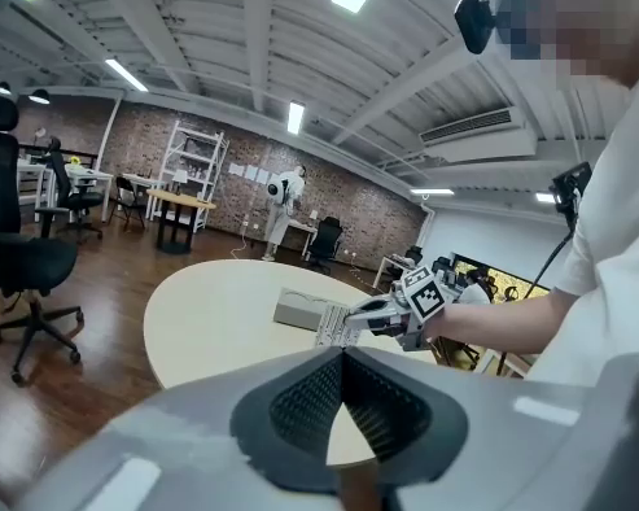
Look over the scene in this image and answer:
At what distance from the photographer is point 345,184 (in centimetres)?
433.8

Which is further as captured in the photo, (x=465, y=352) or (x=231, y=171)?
(x=231, y=171)

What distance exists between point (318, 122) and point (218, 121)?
238.1cm

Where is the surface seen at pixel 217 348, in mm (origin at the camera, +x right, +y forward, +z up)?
(-230, 395, -208)

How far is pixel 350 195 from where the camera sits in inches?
174.33

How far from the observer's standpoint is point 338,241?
3.729 meters

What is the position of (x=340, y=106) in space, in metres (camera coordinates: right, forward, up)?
(0.307, 2.705, 2.440)

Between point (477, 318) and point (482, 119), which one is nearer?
point (477, 318)

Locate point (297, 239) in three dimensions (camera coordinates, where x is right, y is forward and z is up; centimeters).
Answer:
(-50.1, 440.1, 36.4)

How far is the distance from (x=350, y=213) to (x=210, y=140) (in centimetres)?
339.9

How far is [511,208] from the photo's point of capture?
266.5 centimetres

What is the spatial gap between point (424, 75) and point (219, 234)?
14.167 feet

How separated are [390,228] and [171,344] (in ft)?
16.706

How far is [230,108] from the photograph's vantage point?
334.1 cm

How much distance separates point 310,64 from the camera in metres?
1.899

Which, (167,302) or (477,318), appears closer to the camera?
(477,318)

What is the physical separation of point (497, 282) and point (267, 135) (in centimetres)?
577.9

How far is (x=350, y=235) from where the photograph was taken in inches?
184.78

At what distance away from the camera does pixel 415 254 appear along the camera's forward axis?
4.049 m

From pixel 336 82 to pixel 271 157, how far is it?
2.174 metres

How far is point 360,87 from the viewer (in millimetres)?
2089

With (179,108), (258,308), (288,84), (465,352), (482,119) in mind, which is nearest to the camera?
(258,308)

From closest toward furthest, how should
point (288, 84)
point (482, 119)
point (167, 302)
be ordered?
point (167, 302) < point (482, 119) < point (288, 84)
